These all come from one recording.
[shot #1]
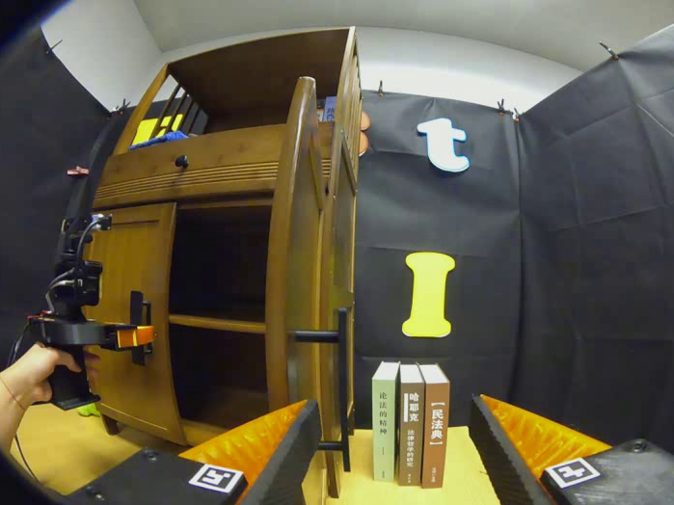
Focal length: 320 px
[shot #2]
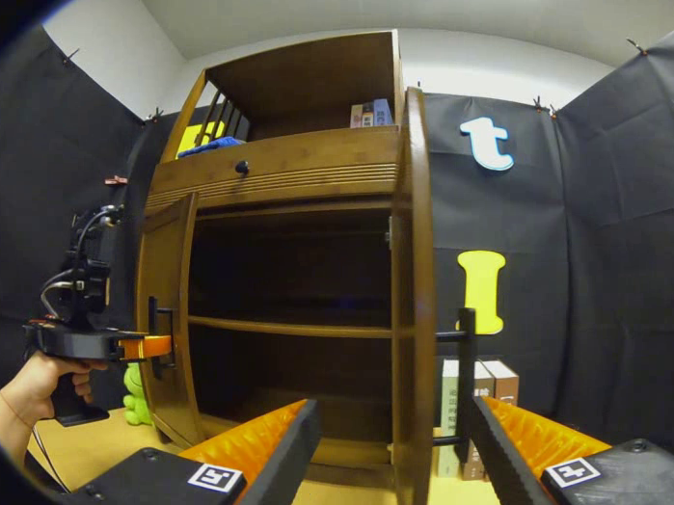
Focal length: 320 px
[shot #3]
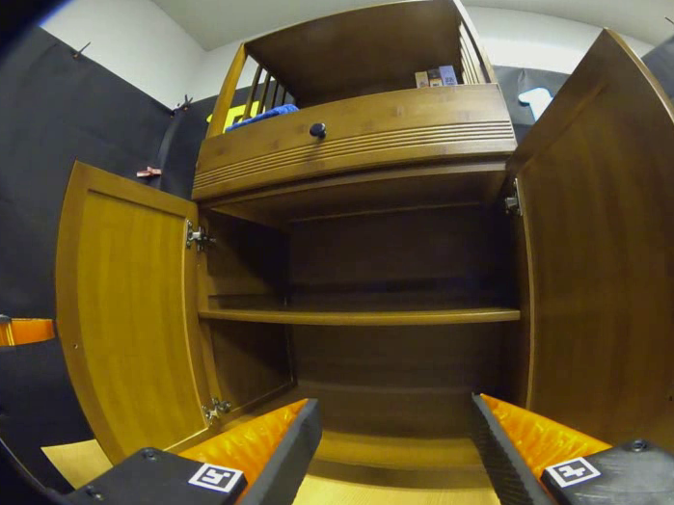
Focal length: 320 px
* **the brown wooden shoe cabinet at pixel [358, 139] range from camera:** 445 millimetres
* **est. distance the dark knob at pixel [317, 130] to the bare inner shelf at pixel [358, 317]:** 328 millimetres
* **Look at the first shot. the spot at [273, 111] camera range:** 984 millimetres
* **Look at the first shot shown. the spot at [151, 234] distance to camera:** 513 millimetres
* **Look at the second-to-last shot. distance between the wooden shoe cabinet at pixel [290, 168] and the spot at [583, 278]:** 974 millimetres
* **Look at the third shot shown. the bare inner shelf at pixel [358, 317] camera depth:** 430 millimetres
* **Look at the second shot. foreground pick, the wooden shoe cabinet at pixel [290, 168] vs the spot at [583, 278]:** the wooden shoe cabinet at pixel [290, 168]
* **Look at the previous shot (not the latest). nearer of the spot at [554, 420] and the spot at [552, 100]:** the spot at [554, 420]
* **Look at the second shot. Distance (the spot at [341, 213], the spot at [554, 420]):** 1108 millimetres
